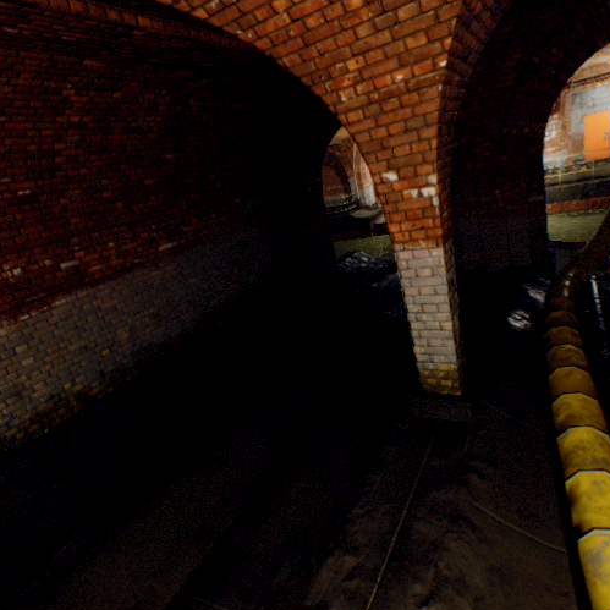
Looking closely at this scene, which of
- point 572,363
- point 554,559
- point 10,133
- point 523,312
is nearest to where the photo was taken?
point 554,559

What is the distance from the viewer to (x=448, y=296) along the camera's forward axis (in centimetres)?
359

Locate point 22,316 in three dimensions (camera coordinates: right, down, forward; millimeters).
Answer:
(-3573, 123, 5244)

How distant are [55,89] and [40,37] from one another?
3.60ft

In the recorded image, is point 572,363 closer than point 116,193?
Yes

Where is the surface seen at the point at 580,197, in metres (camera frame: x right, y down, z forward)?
(12.39, -4.86, 16.64)

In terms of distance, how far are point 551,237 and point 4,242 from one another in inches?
800

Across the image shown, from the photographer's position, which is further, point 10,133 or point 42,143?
point 42,143

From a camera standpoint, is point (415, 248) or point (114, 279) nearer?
point (415, 248)

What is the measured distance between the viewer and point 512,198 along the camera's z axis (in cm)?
705

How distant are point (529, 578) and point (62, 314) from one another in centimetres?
596

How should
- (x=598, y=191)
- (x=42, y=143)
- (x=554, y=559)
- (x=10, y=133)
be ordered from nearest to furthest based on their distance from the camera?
(x=554, y=559) → (x=10, y=133) → (x=42, y=143) → (x=598, y=191)

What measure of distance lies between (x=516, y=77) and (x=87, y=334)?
26.5 feet

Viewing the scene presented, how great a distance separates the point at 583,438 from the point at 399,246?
2.17 meters

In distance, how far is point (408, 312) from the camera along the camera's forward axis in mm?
3859

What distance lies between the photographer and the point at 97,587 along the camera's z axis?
385 centimetres

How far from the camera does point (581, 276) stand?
6121 mm

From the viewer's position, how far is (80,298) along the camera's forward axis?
581cm

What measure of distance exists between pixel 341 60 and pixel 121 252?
15.6ft

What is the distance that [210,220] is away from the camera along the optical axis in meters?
7.78

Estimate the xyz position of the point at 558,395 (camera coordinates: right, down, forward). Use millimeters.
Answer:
(2411, 852, 3593)

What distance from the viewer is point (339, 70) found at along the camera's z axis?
2.94 meters

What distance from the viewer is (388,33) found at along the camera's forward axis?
2.61 meters
